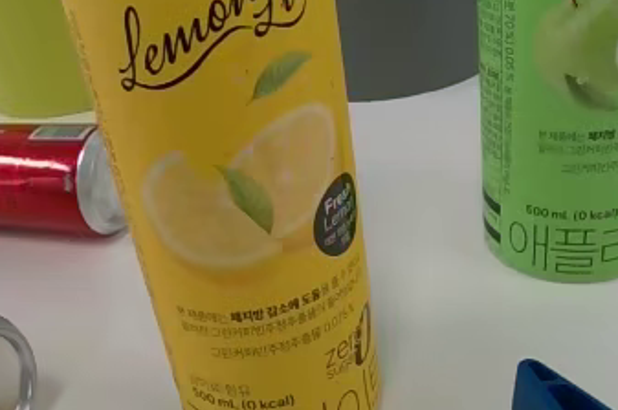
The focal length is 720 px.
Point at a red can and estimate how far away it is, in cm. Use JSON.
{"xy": [52, 176], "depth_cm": 33.0}
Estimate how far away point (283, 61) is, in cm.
15.3
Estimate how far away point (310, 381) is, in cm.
19.3
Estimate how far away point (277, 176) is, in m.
0.163
